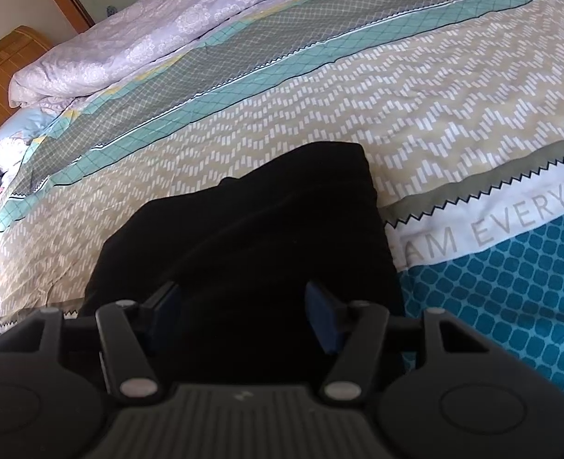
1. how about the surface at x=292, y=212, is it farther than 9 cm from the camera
yes
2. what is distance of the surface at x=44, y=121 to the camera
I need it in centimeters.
around 93.6 cm
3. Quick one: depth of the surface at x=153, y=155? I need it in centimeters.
around 46.7 cm
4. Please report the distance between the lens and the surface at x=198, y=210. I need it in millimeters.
around 220 mm
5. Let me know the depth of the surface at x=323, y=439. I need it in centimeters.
around 4.7 cm
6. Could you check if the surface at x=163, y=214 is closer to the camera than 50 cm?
yes
